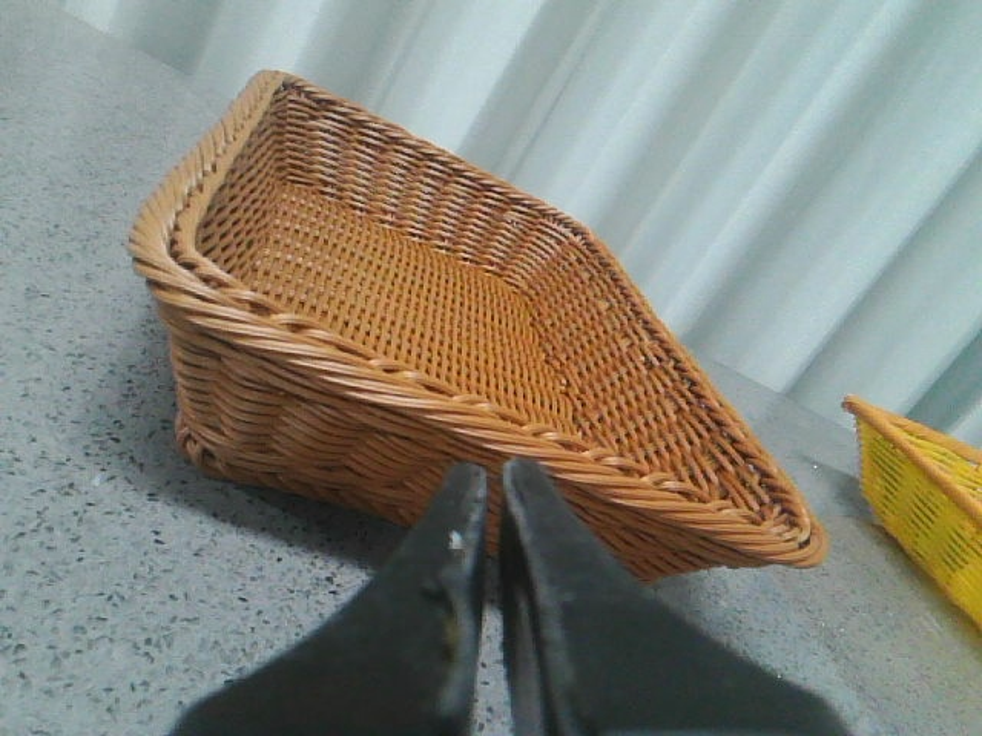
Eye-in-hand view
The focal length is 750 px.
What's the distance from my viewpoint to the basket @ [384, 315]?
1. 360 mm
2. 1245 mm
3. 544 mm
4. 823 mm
1
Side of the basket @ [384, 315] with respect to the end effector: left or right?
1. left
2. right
1
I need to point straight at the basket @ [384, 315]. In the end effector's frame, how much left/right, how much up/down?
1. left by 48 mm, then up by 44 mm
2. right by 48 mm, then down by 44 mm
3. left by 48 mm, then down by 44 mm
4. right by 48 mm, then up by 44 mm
3
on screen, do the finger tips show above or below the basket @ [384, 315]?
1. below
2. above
1
